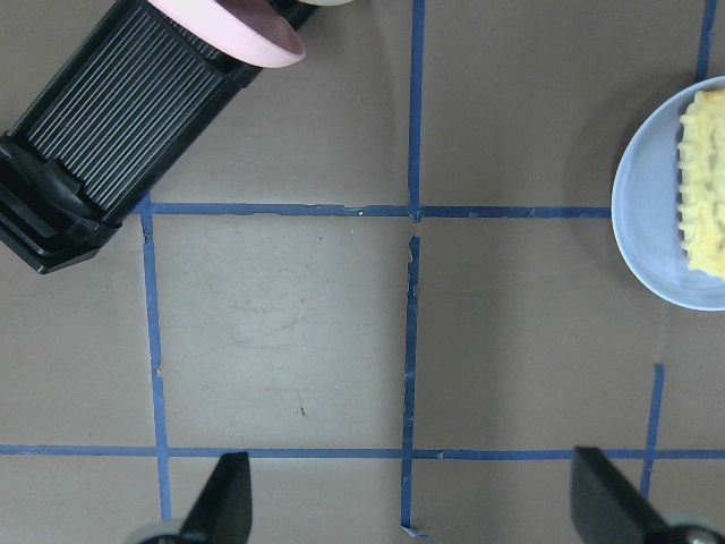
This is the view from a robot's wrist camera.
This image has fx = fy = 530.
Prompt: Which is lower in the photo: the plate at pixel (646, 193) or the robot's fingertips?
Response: The robot's fingertips.

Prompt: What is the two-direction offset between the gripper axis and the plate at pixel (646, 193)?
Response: 9.2 inches to the right / 3.7 inches up.

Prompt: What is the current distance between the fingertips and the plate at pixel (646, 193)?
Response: 15.9 inches.

